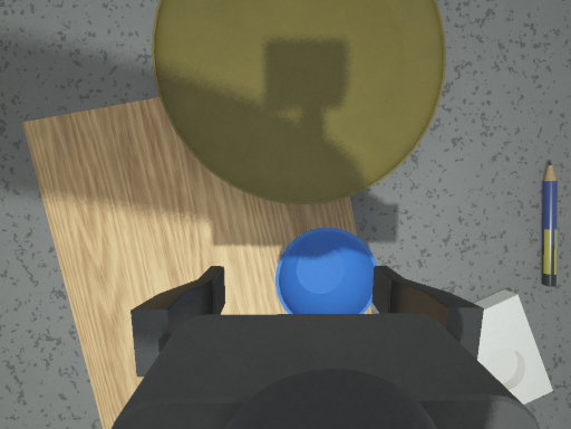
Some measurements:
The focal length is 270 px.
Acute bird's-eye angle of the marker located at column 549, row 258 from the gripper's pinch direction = 87 degrees
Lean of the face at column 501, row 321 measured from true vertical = 90 degrees
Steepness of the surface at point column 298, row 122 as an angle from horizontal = 0 degrees
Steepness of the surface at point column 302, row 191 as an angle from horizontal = 22 degrees
